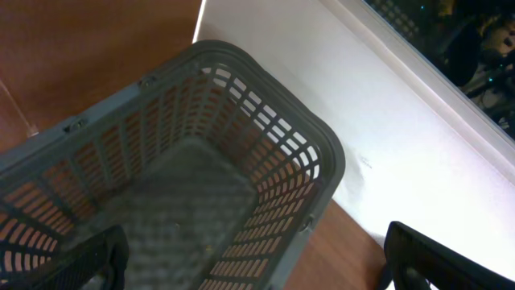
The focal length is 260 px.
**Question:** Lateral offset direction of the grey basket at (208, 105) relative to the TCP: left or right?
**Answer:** left

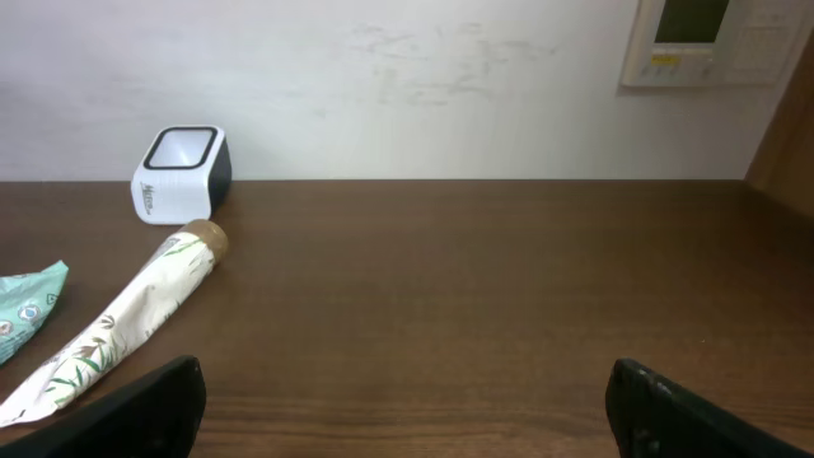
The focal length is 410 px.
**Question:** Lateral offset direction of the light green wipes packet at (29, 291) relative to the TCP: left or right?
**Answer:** left

